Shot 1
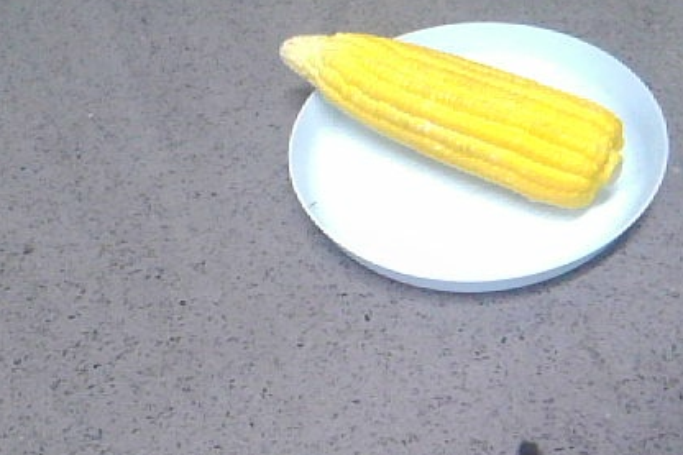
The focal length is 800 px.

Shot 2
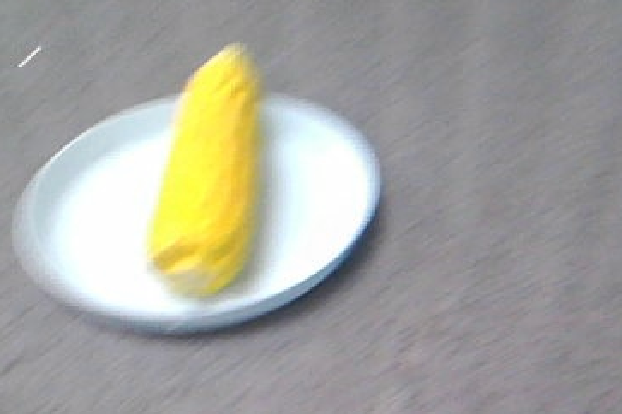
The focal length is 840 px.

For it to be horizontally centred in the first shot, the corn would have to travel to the left.
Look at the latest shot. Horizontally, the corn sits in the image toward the left.
